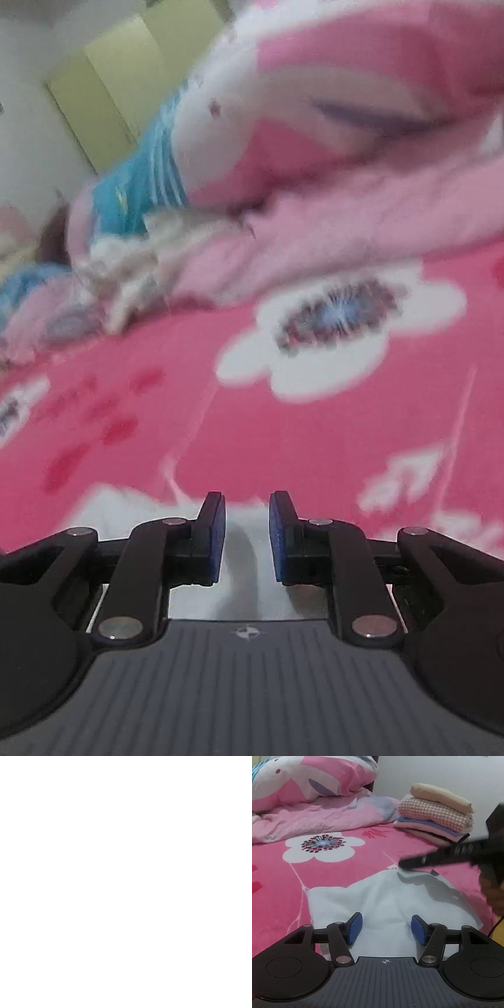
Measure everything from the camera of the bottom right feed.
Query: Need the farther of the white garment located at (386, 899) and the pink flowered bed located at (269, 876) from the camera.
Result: pink flowered bed
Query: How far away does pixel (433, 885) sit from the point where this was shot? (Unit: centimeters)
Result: 19
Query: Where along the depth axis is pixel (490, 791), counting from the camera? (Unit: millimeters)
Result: 806
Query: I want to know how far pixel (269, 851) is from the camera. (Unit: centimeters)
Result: 32
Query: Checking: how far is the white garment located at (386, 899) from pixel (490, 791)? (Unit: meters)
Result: 1.44
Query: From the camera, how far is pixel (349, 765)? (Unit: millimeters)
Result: 457
